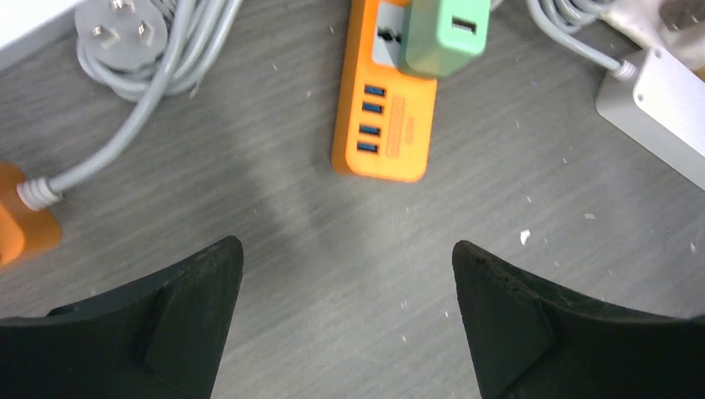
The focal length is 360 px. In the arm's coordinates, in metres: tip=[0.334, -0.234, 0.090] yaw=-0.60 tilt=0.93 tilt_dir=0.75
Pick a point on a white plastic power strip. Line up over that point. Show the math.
White plastic power strip: at (37, 20)
Going straight down, the gripper lands at: (315, 233)
Gap right in the picture ≈ -0.130 m
Gap up in the picture ≈ 0.100 m
Picture right, in the arm's axes = (cos(yaw), sin(yaw)) = (cos(-0.60), sin(-0.60)) = (0.825, -0.565)
Picture up, in the arm's axes = (-sin(yaw), cos(yaw)) = (0.565, 0.825)
Move = gap right * picture right + gap up * picture up = -0.130 * (0.825, -0.565) + 0.100 * (0.565, 0.825) = (-0.051, 0.156) m
Goal = tip + move = (0.334, -0.234) + (-0.051, 0.156) = (0.283, -0.078) m
Length of the move = sqrt((-0.051)^2 + 0.156^2) = 0.164 m
Lined up already (within 0.02 m)? 0.164 >= 0.02, so no
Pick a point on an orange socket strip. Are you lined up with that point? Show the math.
Orange socket strip: at (387, 99)
Going straight down, the gripper lands at: (315, 233)
Gap right in the picture ≈ 0.033 m
Gap up in the picture ≈ 0.075 m
Picture right, in the arm's axes = (cos(yaw), sin(yaw)) = (cos(-0.60), sin(-0.60)) = (0.825, -0.565)
Picture up, in the arm's axes = (-sin(yaw), cos(yaw)) = (0.565, 0.825)
Move = gap right * picture right + gap up * picture up = 0.033 * (0.825, -0.565) + 0.075 * (0.565, 0.825) = (0.070, 0.043) m
Goal = tip + move = (0.334, -0.234) + (0.070, 0.043) = (0.404, -0.191) m
Length of the move = sqrt(0.070^2 + 0.043^2) = 0.082 m
Lined up (within 0.02 m)? 0.082 >= 0.02, so no
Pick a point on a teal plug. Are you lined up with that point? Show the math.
Teal plug: at (444, 36)
Going straight down, the gripper lands at: (315, 233)
Gap right in the picture ≈ 0.043 m
Gap up in the picture ≈ 0.090 m
Picture right, in the arm's axes = (cos(yaw), sin(yaw)) = (cos(-0.60), sin(-0.60)) = (0.825, -0.565)
Picture up, in the arm's axes = (-sin(yaw), cos(yaw)) = (0.565, 0.825)
Move = gap right * picture right + gap up * picture up = 0.043 * (0.825, -0.565) + 0.090 * (0.565, 0.825) = (0.086, 0.050) m
Goal = tip + move = (0.334, -0.234) + (0.086, 0.050) = (0.420, -0.184) m
Length of the move = sqrt(0.086^2 + 0.050^2) = 0.099 m
Lined up (within 0.02 m)? 0.099 >= 0.02, so no
